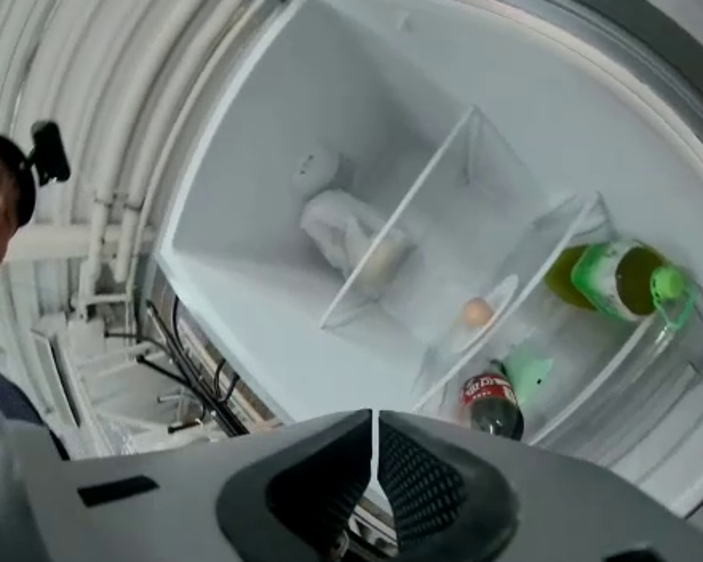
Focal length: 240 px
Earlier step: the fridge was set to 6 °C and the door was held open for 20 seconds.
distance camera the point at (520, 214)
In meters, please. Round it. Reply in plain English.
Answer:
About 0.47 metres from the camera.
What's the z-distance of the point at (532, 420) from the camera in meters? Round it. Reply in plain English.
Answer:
0.44 metres from the camera.
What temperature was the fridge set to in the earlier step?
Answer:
The fridge was set to 6 °C.
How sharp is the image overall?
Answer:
Slightly soft and hazy
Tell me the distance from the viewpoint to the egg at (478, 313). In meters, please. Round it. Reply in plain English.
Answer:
Approximately 0.31 metres.
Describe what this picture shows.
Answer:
A wrist-camera view shows a gripper in front of an open white fridge holding a bottle of green liquid, a dark bottle with a red label, a small round orange-brown item and a white plastic bag, with part of a person at the left edge.
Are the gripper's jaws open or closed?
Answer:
The gripper's jaws are almost fully closed, with just a thin gap between them.
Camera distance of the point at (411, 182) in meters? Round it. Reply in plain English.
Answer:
I'd say 0.58 metres.
